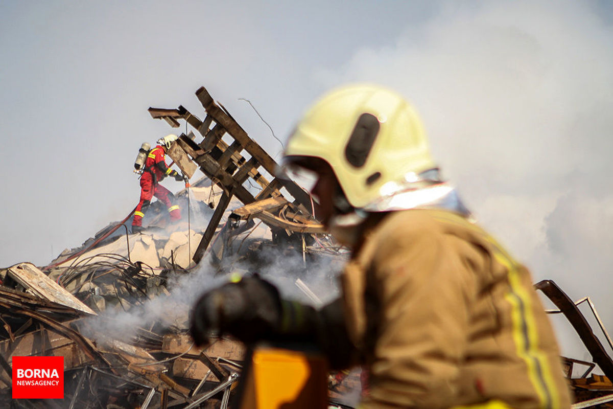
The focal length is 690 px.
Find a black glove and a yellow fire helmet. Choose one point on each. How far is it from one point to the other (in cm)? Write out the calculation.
Black glove: pixel (237, 311), depth ≈ 144.7 cm
Yellow fire helmet: pixel (362, 141), depth ≈ 145.2 cm
Offset across the image ≈ 44.0 cm
Depth offset = 145.2 - 144.7 = 0.5 cm
Distance = sqrt(offset across the image^2 + depth offset^2) = sqrt(44.0^2 + 0.5^2) = 44.0 cm
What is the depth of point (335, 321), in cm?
152.8
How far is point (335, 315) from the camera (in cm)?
152.9
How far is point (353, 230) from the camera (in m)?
1.46
